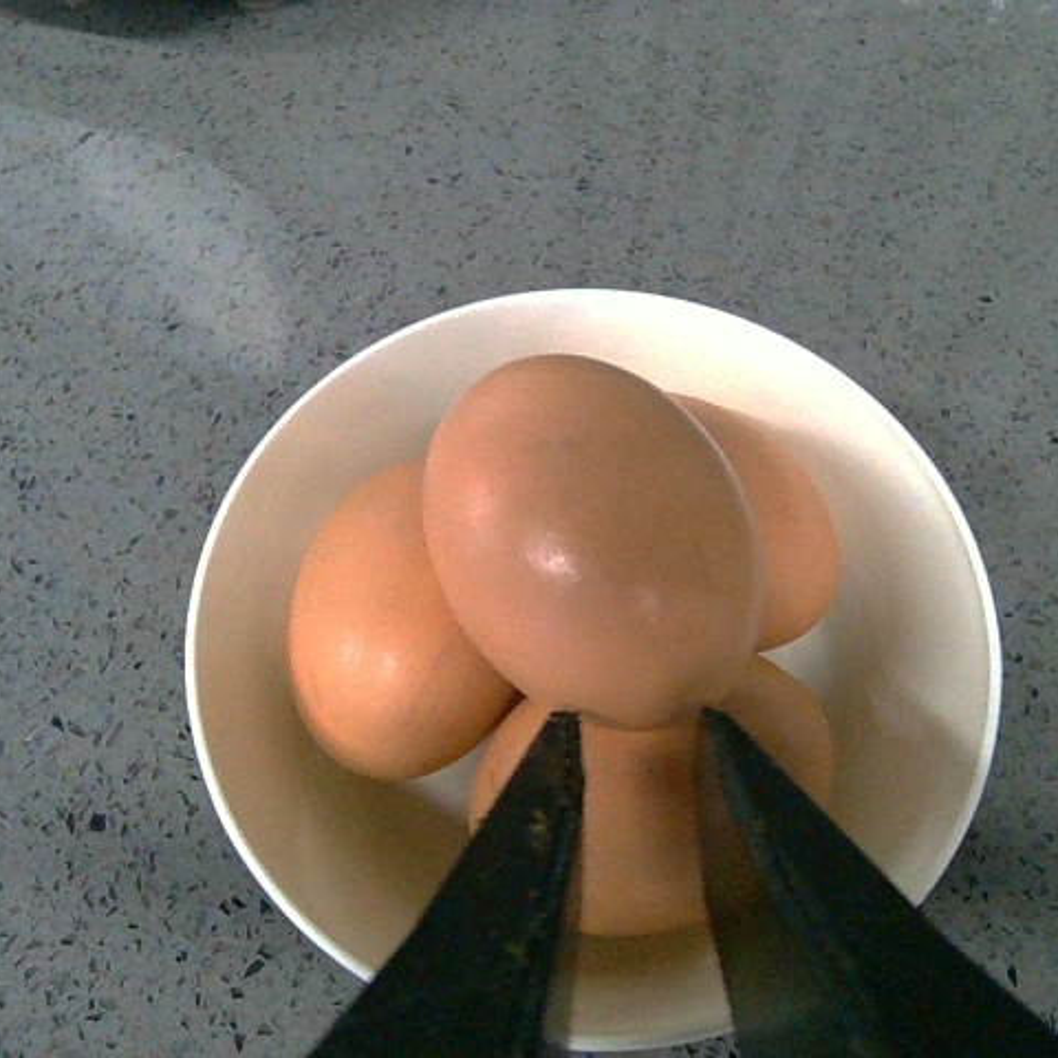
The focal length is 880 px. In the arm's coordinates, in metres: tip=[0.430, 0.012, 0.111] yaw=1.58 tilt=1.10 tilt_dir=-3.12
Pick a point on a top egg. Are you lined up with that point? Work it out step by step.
Top egg: at (587, 519)
Where the gripper would land if it went straight down: (618, 737)
Gap right in the picture ≈ -0.004 m
Gap up in the picture ≈ 0.021 m
Picture right, in the arm's axes = (cos(yaw), sin(yaw)) = (cos(1.58), sin(1.58)) = (-0.009, 1.000)
Picture up, in the arm's axes = (-sin(yaw), cos(yaw)) = (-1.000, -0.009)
Move = gap right × picture right + gap up × picture up = -0.004 × (-0.009, 1.000) + 0.021 × (-1.000, -0.009) = (-0.021, -0.004) m
New position = tip + move = (0.430, 0.012) + (-0.021, -0.004) = (0.409, 0.008) m
Distance to move = √((-0.021)² + (-0.004)²) = 0.021 m
Lined up (within 0.02 m)? 0.021 ≥ 0.02, so no
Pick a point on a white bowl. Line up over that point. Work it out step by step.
White bowl: at (349, 849)
Where the gripper would land if it went straight down: (618, 737)
Gap right in the picture ≈ -0.037 m
Gap up in the picture ≈ -0.005 m
Picture right, in the arm's axes = (cos(yaw), sin(yaw)) = (cos(1.58), sin(1.58)) = (-0.009, 1.000)
Picture up, in the arm's axes = (-sin(yaw), cos(yaw)) = (-1.000, -0.009)
Move = gap right × picture right + gap up × picture up = -0.037 × (-0.009, 1.000) + (-0.005) × (-1.000, -0.009) = (0.005, -0.037) m
New position = tip + move = (0.430, 0.012) + (0.005, -0.037) = (0.435, -0.025) m
Distance to move = √(0.005² + (-0.037)²) = 0.037 m
Already lined up (within 0.02 m)? 0.037 ≥ 0.02, so no
